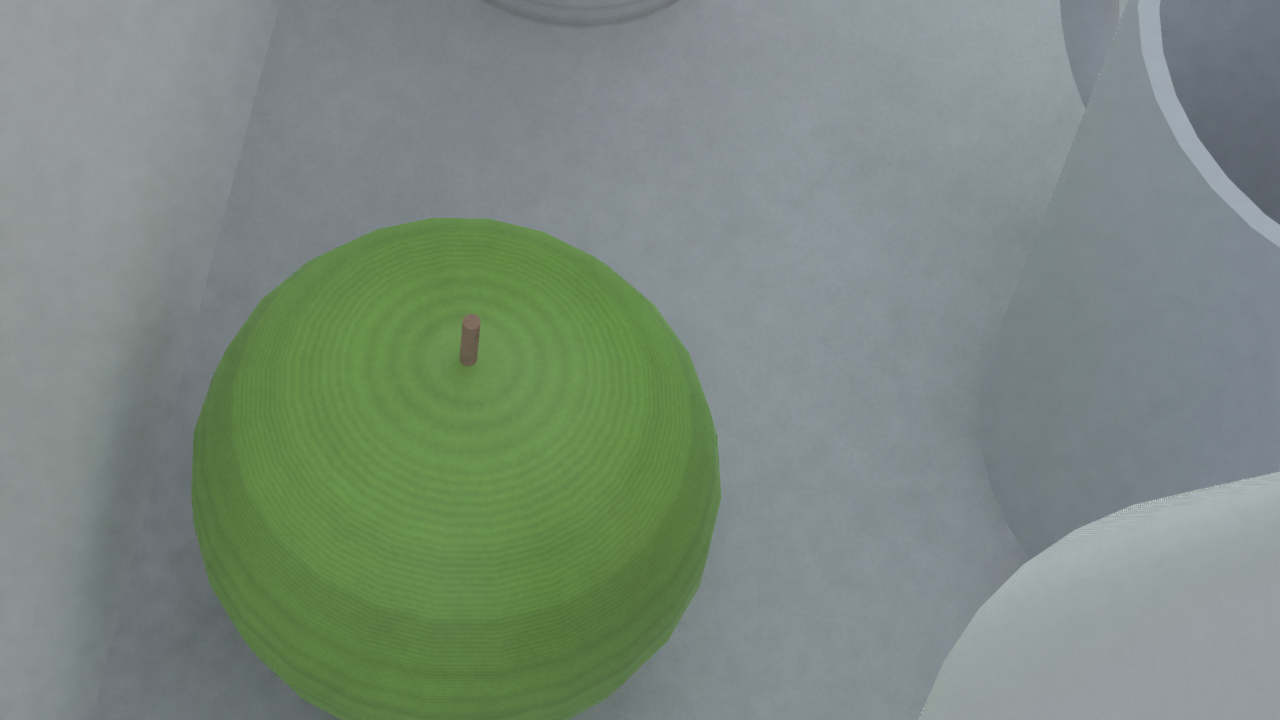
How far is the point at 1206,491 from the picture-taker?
10.58 inches

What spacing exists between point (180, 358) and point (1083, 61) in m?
0.16

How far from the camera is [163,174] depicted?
1.450 ft

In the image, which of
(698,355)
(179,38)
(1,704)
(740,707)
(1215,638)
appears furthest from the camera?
(698,355)

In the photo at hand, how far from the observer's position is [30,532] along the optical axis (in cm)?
38.6

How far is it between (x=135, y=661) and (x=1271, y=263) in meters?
0.19

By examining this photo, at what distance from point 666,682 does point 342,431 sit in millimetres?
87

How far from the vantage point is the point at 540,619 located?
41.9 cm

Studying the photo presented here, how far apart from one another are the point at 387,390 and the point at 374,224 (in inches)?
4.06

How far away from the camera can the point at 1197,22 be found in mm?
466

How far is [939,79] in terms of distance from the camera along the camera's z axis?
54.3 centimetres

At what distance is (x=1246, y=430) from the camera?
0.43 m

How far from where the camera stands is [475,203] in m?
0.52

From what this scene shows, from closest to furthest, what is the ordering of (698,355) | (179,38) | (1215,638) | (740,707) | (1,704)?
1. (1215,638)
2. (1,704)
3. (179,38)
4. (740,707)
5. (698,355)

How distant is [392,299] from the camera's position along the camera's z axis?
0.42 metres

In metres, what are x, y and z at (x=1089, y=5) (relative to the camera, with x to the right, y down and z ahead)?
(0.076, -0.060, 0.503)

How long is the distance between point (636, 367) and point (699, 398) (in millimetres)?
16

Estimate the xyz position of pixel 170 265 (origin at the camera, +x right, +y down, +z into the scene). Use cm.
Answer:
(-7.3, -1.5, 46.4)

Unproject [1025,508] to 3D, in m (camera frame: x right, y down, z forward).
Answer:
(0.063, 0.024, 0.489)

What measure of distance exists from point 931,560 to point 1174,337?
3.28 inches

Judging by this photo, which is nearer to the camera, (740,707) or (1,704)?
(1,704)

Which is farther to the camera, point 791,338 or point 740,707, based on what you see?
point 791,338

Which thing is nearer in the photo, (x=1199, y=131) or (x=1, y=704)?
(x=1, y=704)
